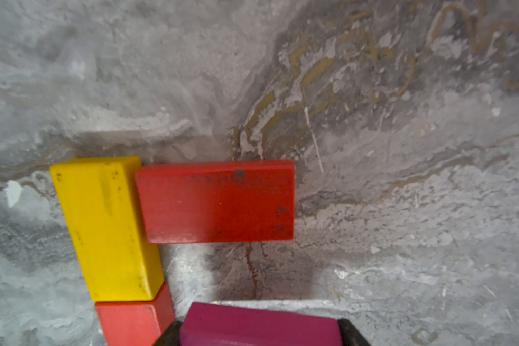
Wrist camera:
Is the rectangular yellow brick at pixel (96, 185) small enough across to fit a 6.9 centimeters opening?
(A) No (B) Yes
B
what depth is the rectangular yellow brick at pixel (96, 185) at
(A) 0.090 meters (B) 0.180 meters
A
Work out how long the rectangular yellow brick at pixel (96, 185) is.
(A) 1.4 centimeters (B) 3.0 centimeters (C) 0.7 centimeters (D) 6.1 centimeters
D
